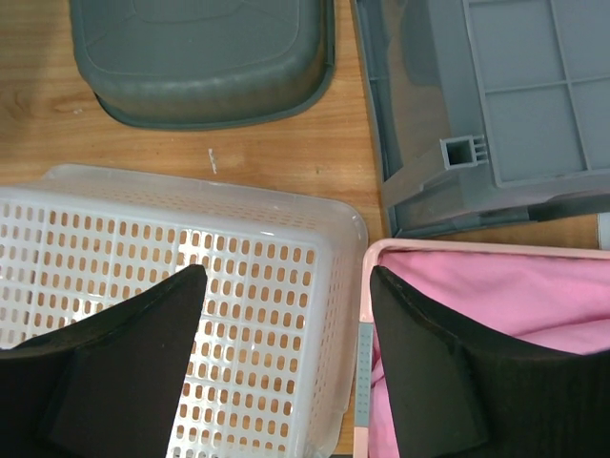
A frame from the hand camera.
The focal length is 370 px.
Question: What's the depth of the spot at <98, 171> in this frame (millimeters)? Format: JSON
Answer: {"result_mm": 384}

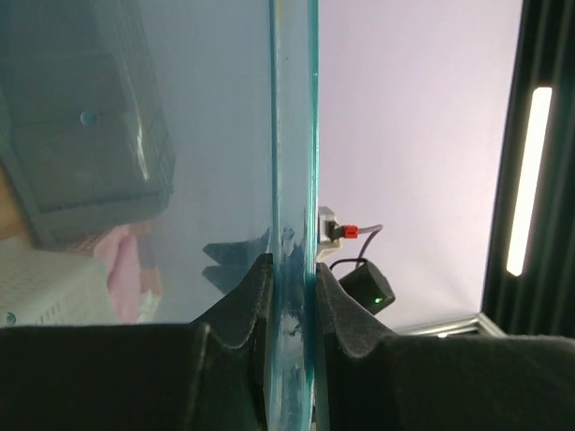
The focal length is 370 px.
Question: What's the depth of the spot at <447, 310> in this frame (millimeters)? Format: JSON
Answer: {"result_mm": 1088}

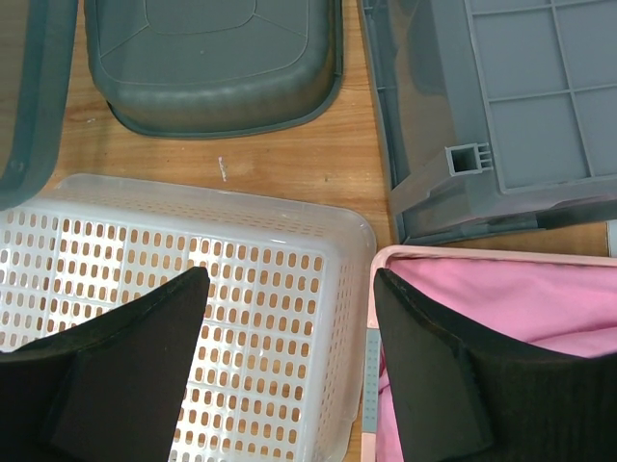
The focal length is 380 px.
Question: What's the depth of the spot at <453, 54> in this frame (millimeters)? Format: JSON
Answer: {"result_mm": 217}

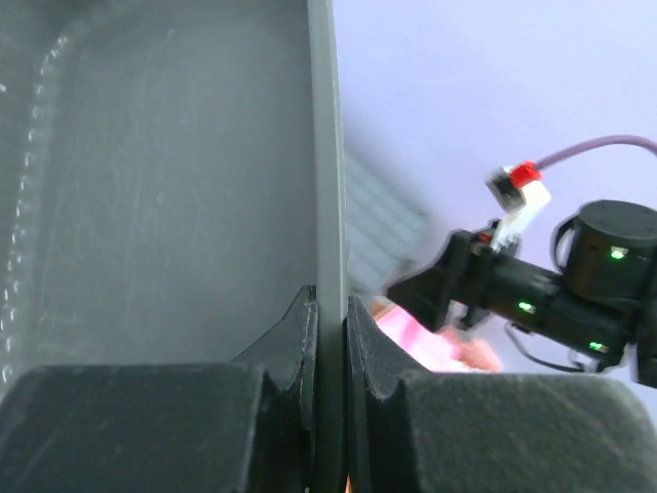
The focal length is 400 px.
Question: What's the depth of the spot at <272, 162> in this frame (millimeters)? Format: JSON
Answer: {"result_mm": 211}

